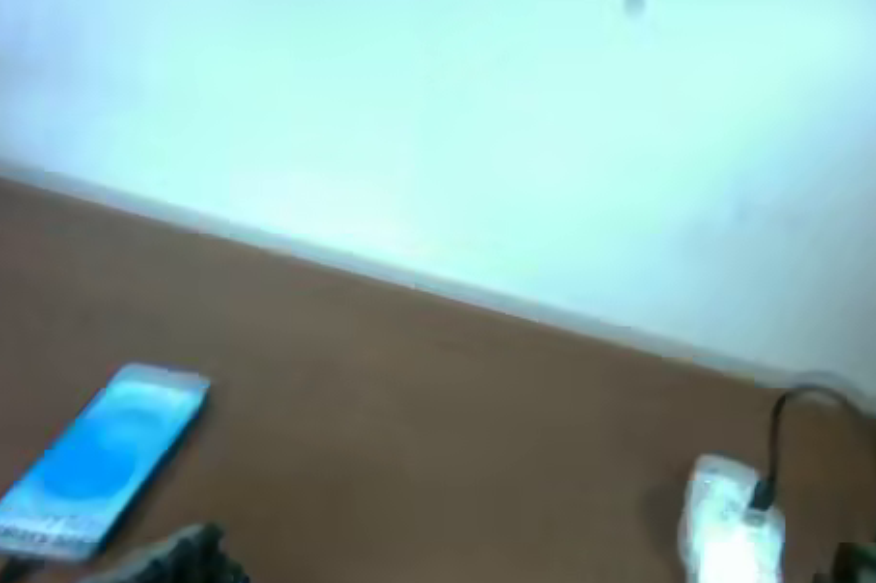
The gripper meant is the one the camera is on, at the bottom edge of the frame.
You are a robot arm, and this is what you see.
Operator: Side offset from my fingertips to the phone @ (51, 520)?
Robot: To line the gripper up with the phone @ (51, 520), it needs to move 30.7 cm to the left.
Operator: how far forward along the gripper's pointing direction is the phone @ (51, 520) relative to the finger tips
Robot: Along where the gripper points, the separation between its tips and the phone @ (51, 520) is 23.4 cm.
